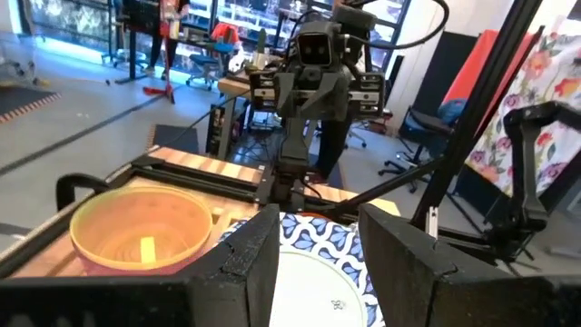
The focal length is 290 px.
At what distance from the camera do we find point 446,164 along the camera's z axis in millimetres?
707

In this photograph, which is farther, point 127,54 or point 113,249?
point 127,54

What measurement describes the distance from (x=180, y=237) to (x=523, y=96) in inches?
152.09

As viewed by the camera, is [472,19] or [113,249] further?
[472,19]

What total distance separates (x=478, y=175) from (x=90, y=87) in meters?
4.999

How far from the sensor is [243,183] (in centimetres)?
79.7

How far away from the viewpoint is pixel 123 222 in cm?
31.2

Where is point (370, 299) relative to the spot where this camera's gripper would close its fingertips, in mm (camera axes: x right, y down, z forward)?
(69, 116, 187)

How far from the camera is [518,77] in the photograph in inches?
126.65

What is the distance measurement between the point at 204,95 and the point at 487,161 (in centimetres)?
402.8

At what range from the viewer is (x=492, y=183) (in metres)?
3.210

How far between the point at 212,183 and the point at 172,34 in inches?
178.83

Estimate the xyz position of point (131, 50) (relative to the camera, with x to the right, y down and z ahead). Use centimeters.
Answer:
(-249.4, -178.1, 447.5)

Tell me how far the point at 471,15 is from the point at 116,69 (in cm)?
582.5

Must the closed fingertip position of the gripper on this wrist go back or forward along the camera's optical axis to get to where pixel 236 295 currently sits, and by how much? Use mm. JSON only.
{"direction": "back", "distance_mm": 58}

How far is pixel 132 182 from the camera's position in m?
0.686

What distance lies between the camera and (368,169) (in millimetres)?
3656

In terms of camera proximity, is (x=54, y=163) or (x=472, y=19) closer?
(x=54, y=163)

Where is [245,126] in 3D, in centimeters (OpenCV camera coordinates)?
(-51.5, -42.6, 316.8)

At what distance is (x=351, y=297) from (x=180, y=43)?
5225 millimetres

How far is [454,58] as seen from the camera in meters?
4.512

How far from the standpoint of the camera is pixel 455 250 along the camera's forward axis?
0.069 metres

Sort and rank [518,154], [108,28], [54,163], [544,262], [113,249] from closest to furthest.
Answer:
[113,249] → [518,154] → [54,163] → [544,262] → [108,28]

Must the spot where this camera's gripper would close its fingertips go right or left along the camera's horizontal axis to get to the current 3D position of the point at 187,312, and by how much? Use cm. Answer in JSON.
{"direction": "left", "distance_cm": 2.3}

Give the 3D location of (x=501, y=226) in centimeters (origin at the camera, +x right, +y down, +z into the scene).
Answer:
(56.4, 16.4, 78.8)

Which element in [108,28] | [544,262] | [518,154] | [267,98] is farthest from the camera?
[108,28]

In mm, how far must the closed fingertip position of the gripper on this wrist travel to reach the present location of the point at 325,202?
715
